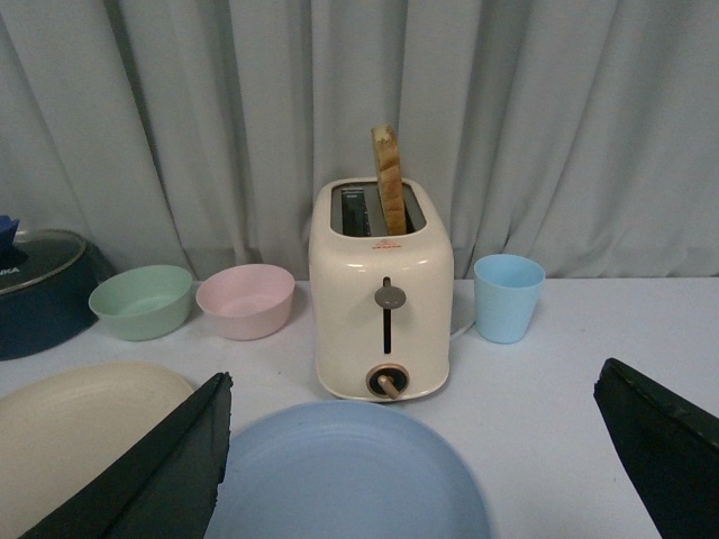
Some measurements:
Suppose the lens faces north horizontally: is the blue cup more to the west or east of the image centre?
east
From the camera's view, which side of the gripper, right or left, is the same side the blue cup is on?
right
